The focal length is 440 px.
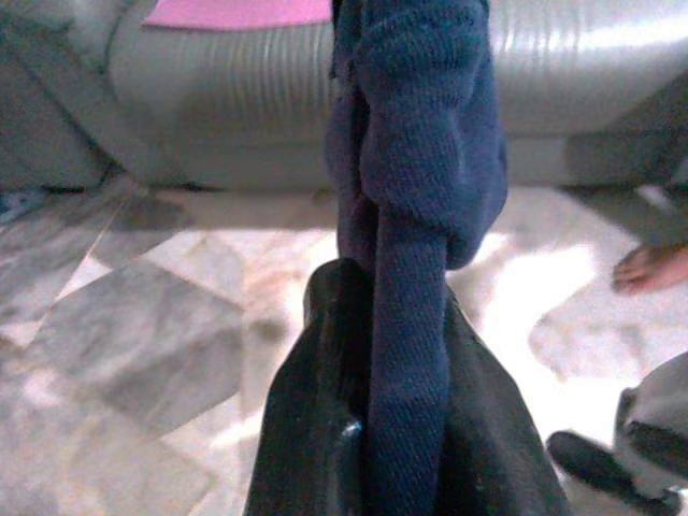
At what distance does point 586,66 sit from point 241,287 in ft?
2.548

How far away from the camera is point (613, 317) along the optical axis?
851 mm

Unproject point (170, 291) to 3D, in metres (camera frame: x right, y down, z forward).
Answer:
(-0.395, 0.075, 0.974)

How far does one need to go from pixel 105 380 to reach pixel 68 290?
0.860 ft

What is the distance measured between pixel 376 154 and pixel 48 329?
1119 mm

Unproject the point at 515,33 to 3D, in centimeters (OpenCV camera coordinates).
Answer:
(28.0, -37.4, 72.3)

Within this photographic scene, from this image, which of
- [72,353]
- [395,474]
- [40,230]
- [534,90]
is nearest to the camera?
[395,474]

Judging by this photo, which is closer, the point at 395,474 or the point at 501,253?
the point at 395,474

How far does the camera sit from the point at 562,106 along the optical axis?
0.754 metres

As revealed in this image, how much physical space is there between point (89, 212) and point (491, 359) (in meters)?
1.275

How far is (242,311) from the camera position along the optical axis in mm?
934

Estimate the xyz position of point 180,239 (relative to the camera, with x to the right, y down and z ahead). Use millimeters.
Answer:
(-404, -46, 1053)

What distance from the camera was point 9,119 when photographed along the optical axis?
920mm

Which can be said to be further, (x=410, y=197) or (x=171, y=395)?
(x=171, y=395)

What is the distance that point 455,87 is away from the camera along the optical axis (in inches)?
2.39

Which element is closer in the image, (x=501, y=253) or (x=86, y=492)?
(x=86, y=492)

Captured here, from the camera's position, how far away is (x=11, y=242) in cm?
109.7

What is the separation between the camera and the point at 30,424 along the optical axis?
33.24 inches

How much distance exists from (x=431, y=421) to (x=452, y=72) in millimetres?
47

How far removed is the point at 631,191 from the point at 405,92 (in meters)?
1.169

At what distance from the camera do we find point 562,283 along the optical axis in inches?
35.60

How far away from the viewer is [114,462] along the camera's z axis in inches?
31.10

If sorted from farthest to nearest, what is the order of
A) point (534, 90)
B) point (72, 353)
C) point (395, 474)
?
point (72, 353) > point (534, 90) > point (395, 474)
